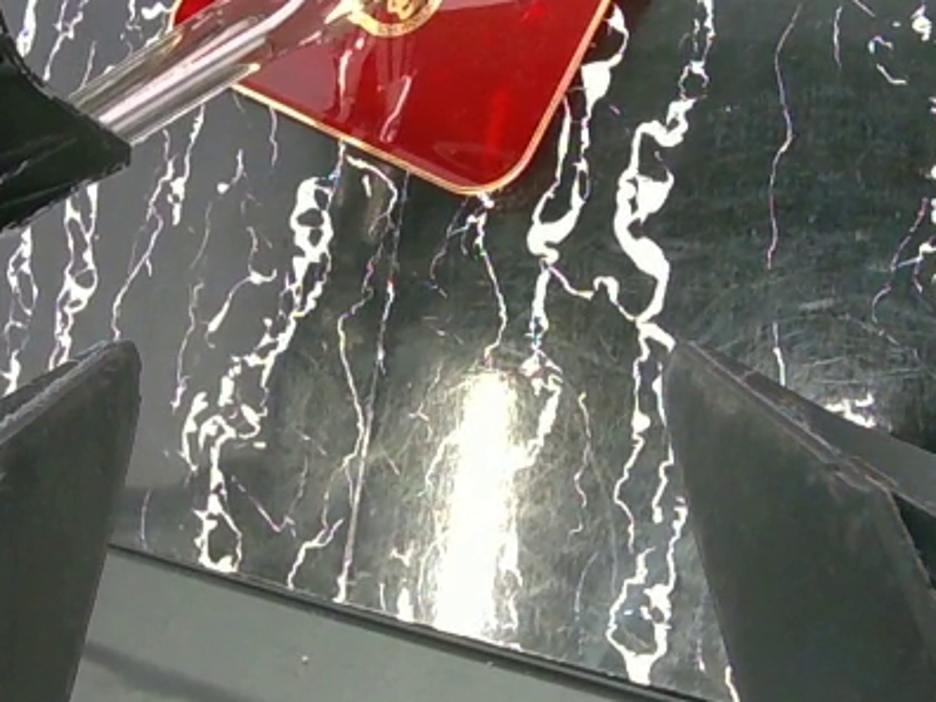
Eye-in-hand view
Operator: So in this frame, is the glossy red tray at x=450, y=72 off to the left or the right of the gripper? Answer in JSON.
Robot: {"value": "right"}
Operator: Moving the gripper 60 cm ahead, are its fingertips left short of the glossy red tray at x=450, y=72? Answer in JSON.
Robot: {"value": false}
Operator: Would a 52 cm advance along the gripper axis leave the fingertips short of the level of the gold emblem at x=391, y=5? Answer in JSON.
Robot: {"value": false}
